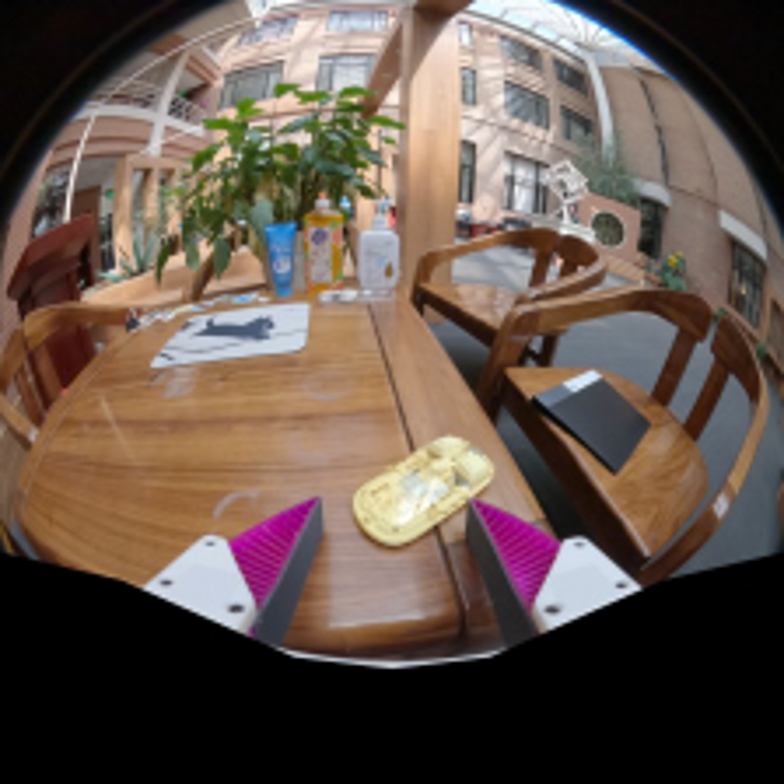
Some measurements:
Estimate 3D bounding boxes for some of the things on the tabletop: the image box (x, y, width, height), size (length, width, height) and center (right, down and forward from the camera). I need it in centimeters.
- yellow tray: [354, 438, 140, 108], [10.0, 5.3, 2.1], [2.2, 7.0, 21.0] cm

